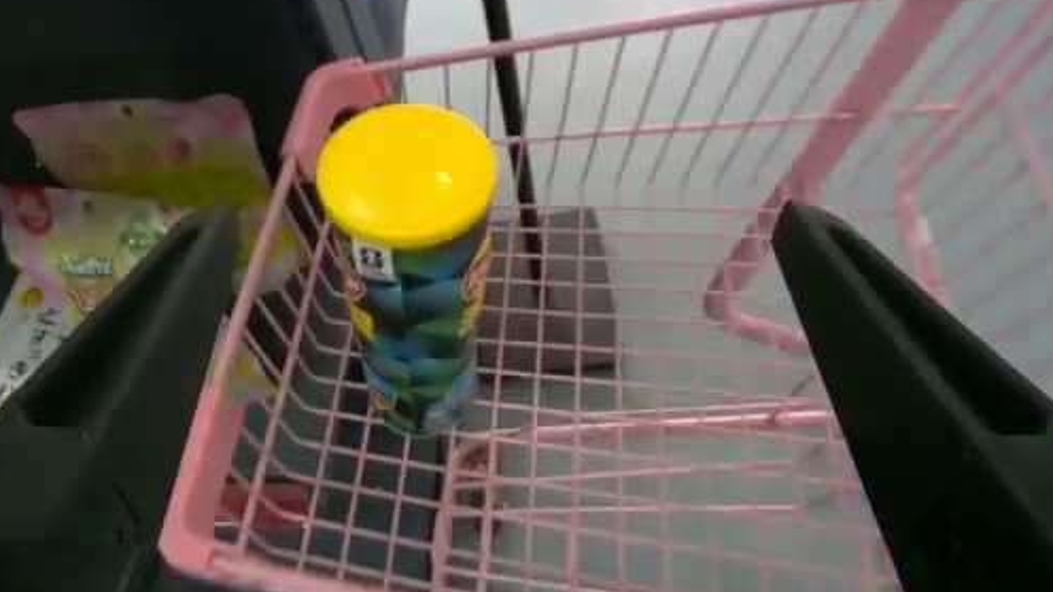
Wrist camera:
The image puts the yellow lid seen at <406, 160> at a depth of 27.4 centimeters.
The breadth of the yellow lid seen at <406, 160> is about 7.0 centimeters.
